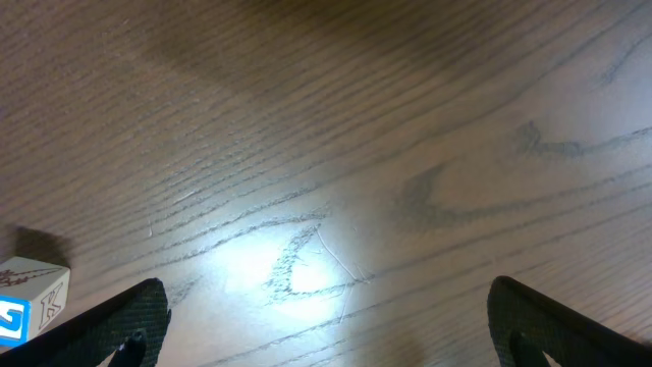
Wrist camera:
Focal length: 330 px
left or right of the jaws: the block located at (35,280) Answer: For the block located at (35,280), it's left.
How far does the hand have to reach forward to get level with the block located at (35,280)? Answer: The block located at (35,280): 6.1 cm.
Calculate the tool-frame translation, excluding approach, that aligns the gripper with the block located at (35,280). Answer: Move 15.0 cm left and 4.6 cm down.
